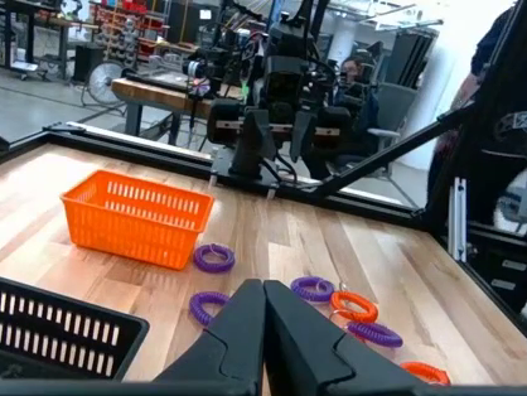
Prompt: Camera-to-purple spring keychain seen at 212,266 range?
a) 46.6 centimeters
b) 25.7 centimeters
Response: a)

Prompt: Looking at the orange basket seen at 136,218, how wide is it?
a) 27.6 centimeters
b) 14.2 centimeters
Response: b)

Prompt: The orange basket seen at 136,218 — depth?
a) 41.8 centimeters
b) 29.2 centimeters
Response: a)

